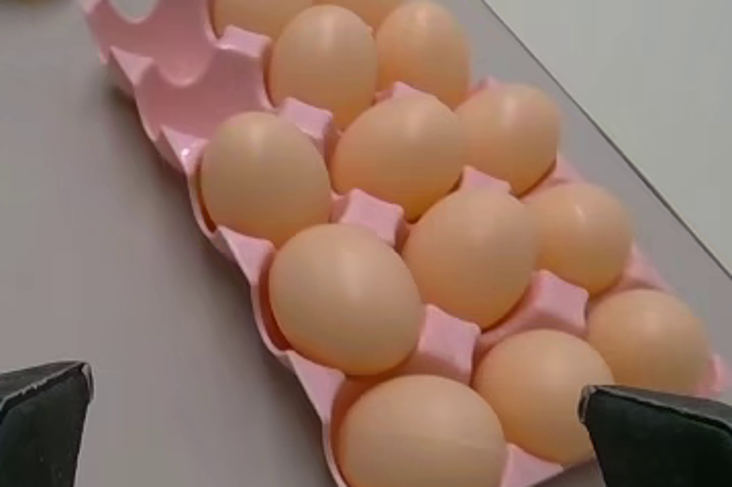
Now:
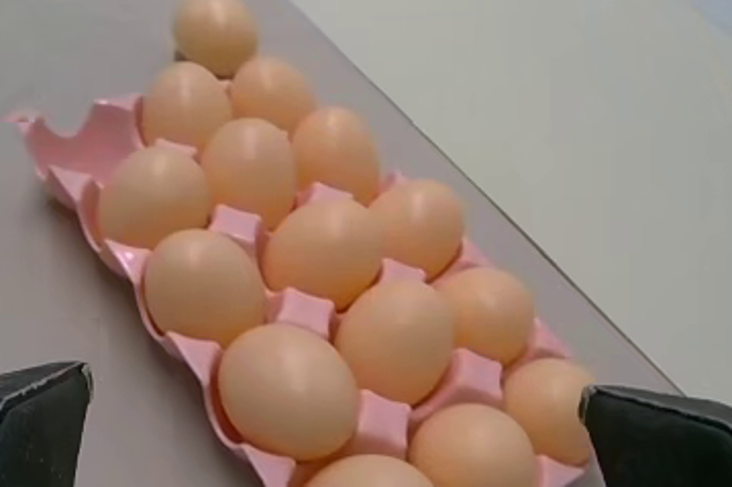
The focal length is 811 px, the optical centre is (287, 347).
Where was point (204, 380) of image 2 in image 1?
[253, 280]
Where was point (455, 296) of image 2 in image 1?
[542, 211]
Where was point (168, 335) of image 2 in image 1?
[219, 230]
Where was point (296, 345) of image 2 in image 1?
[356, 249]
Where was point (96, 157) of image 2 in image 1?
[163, 44]
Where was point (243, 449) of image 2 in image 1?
[289, 357]
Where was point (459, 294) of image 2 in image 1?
[547, 210]
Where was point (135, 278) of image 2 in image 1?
[190, 170]
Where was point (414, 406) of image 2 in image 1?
[486, 328]
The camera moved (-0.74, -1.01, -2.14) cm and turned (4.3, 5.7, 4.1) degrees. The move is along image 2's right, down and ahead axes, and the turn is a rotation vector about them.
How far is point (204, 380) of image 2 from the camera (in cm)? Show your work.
Same point in image 1: (253, 280)
Lens distortion: small
Corrected for the turn = (253, 280) rotated by (-4.3, -5.7, -4.1) degrees = (169, 346)
Disparity in x = 169 - 204 = -35 px
Pixels from centre = 169 - 287 = -118 px
Depth = (focal length * move right - pixels from centre * move ahead) / disparity = (811 * (-0.74) - (-118) * (-2.14)) / (-35) = (-600.14 - 252.52) / (-35) = -852.66 / (-35) = 24.4 cm
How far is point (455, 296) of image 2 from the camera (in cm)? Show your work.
Same point in image 1: (542, 211)
Lens distortion: small
Corrected for the turn = (542, 211) rotated by (-4.3, -5.7, -4.1) degrees = (446, 261)
Disparity in y = 261 - 296 = -35 px
Pixels from centre = 261 - 347 = -86 px
Depth = (focal length * move down - pixels from centre * move ahead) / disparity = (811 * (-1.01) - (-86) * (-2.14)) / (-35) = (-819.11 - 184.04) / (-35) = -1003.15 / (-35) = 28.7 cm
